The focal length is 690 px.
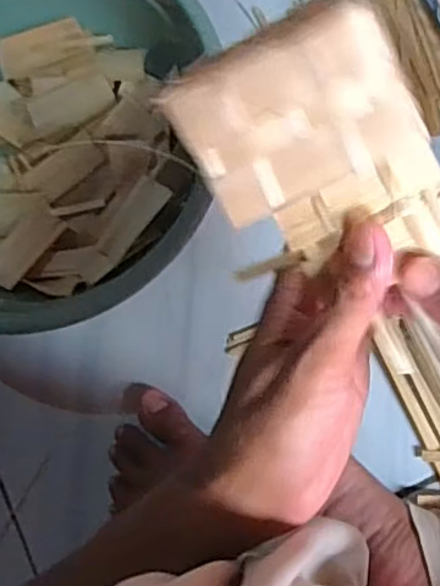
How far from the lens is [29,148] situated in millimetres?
606

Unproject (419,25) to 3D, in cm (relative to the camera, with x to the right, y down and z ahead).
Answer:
(16.7, -22.3, 55.4)

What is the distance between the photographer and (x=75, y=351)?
23.63 inches

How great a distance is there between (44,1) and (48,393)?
0.321m

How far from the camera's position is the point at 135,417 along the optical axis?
0.595 m

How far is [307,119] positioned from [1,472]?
493 millimetres

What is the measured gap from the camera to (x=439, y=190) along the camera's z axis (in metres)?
0.277

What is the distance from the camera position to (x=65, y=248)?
0.582 meters

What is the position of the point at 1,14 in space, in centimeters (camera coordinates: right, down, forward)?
(-17.2, -22.6, 58.9)

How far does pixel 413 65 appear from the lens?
0.551 metres

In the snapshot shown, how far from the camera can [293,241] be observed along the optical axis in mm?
294

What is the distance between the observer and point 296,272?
0.299 meters

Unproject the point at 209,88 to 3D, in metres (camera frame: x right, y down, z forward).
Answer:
(-0.002, -0.063, 0.215)

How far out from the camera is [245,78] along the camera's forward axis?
213 mm
